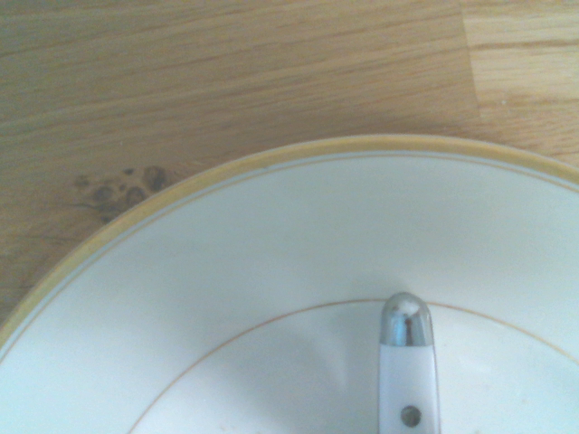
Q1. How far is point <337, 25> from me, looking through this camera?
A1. 0.170 m

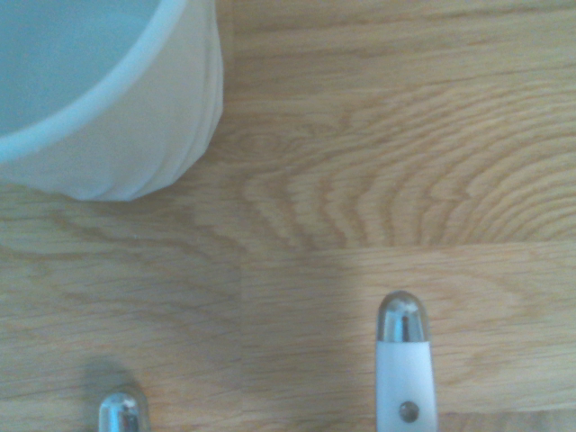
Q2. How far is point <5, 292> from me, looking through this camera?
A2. 0.168 m

